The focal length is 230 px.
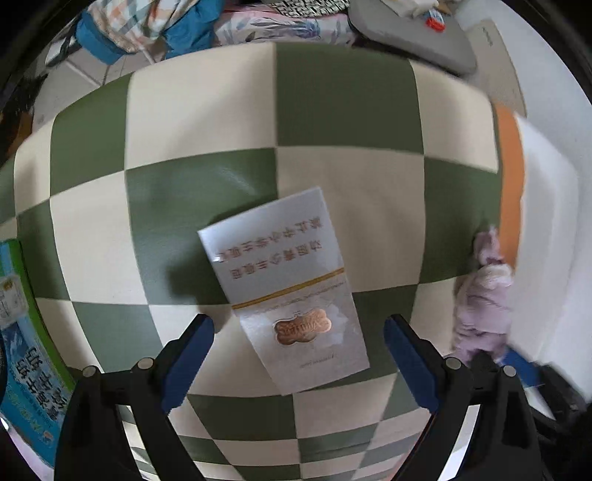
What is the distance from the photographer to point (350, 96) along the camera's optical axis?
3.37 inches

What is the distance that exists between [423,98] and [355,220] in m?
0.081

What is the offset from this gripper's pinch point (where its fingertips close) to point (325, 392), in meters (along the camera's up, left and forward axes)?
(-0.060, -0.019, 0.001)

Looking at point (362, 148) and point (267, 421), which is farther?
point (267, 421)

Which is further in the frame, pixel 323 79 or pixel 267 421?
pixel 267 421

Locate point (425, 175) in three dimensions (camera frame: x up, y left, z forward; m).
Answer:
(0.039, -0.066, 0.100)

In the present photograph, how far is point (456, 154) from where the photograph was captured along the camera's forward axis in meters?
0.099

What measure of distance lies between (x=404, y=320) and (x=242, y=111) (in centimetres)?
12.2

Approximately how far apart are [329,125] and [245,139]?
0.122 ft

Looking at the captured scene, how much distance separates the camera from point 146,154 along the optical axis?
8.1 centimetres

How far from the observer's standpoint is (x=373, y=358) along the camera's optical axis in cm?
12.8

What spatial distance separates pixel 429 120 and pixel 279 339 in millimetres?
143

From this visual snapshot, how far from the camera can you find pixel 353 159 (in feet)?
0.309

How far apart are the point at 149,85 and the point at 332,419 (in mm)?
248

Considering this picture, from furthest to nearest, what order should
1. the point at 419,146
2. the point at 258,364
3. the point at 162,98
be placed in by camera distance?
the point at 258,364 → the point at 419,146 → the point at 162,98

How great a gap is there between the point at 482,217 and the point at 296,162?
0.412ft

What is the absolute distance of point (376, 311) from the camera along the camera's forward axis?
0.387ft

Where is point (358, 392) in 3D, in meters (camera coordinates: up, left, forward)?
(-0.102, -0.044, 0.137)

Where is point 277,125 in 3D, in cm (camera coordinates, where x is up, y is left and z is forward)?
(5.4, 0.9, 8.7)

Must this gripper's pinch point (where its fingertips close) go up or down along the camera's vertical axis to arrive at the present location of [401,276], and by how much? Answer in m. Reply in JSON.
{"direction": "up", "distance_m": 0.021}

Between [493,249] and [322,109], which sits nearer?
[322,109]

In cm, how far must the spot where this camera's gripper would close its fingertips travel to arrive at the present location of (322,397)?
6.8

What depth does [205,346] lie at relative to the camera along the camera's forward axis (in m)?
0.097

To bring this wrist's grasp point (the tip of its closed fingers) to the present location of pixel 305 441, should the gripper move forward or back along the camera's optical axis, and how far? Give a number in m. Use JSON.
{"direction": "forward", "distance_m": 0.020}

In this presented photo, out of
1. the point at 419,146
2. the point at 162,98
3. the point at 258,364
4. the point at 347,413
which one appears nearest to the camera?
the point at 162,98

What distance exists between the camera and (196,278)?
3.93 inches

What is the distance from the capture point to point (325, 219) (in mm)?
100
